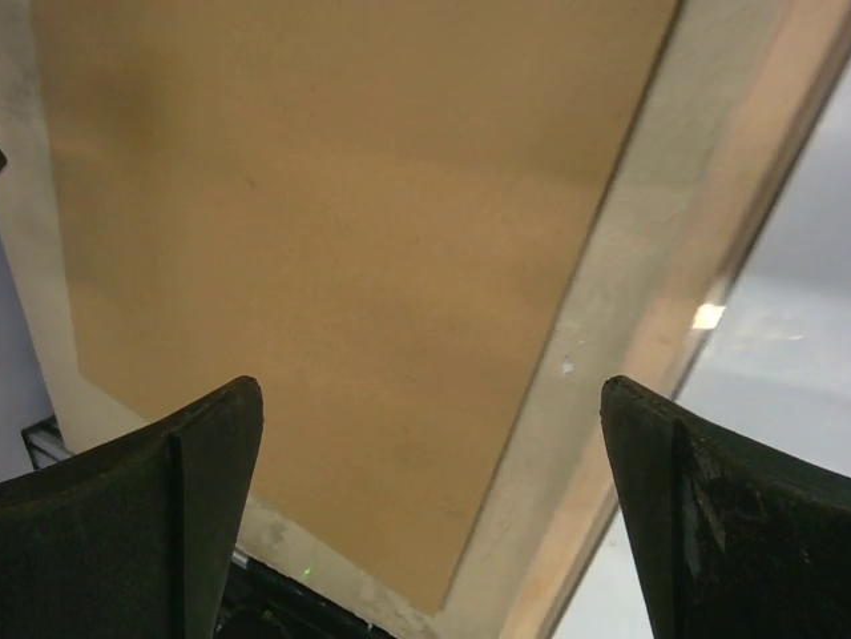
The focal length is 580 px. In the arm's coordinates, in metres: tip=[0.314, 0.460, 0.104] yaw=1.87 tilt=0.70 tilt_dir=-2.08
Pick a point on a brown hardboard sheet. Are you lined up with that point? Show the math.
Brown hardboard sheet: pixel (334, 160)
Going straight down, the gripper lands at: (547, 292)
Error right in the image ≈ -0.095 m
Error up in the image ≈ 0.043 m
Image right, in the arm's axes = (cos(yaw), sin(yaw)) = (cos(1.87), sin(1.87)) = (-0.295, 0.956)
Image up, in the arm's axes = (-sin(yaw), cos(yaw)) = (-0.956, -0.295)
Move = error right * image right + error up * image up = -0.095 * (-0.295, 0.956) + 0.043 * (-0.956, -0.295) = (-0.013, -0.104) m
New position = tip + move = (0.314, 0.460) + (-0.013, -0.104) = (0.301, 0.356) m
Distance to move = sqrt((-0.013)^2 + (-0.104)^2) = 0.105 m
Lined up (within 0.02 m)? 0.105 >= 0.02, so no
